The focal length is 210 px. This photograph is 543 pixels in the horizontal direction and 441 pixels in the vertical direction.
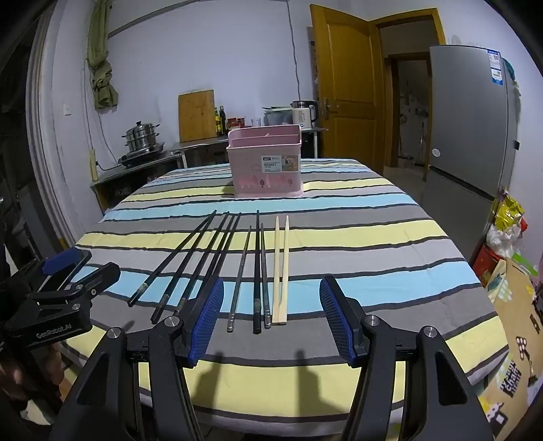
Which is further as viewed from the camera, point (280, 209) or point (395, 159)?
point (395, 159)

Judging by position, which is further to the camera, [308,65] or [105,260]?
[308,65]

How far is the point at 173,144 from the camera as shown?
5.145ft

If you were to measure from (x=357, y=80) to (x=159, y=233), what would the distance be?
1.994 meters

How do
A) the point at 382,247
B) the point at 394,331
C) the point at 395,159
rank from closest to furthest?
the point at 394,331
the point at 382,247
the point at 395,159

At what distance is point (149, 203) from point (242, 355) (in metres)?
0.448

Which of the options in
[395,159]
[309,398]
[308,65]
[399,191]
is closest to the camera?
[309,398]

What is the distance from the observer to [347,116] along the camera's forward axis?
1583mm

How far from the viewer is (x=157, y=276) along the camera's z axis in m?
0.241

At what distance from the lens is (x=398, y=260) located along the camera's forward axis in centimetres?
22.7

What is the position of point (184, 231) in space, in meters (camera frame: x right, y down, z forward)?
(-0.145, 0.006, 0.333)

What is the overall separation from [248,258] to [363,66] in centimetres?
208.8

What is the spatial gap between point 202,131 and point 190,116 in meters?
0.179

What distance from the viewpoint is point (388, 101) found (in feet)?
7.894

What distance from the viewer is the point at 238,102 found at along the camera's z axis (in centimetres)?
158.1

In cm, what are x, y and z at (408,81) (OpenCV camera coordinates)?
(243.7, -257.2, 238.4)

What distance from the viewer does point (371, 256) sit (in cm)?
24.0

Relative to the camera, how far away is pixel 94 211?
1.094 meters

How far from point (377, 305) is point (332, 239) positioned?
122 mm

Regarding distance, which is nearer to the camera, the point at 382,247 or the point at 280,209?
the point at 382,247

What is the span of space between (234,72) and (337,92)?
0.905m

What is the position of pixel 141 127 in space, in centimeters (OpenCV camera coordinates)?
(-92.7, -72.4, 117.1)

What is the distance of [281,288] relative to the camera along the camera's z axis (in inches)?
8.49
